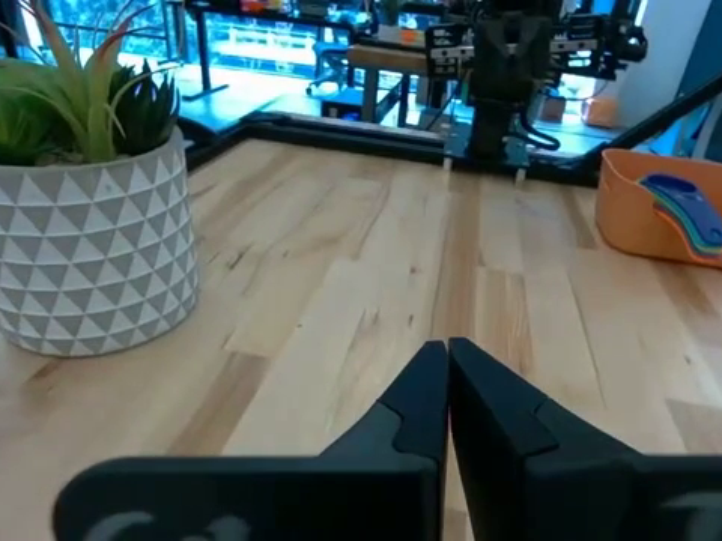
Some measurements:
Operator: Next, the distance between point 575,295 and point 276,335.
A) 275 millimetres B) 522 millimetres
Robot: A
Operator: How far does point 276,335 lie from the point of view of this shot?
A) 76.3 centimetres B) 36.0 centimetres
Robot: B
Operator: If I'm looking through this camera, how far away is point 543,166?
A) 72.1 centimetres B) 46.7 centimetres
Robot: A
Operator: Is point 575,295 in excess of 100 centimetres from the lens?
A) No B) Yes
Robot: A
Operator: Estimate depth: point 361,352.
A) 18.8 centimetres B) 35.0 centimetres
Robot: B
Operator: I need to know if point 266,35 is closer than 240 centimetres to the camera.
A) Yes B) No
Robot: B
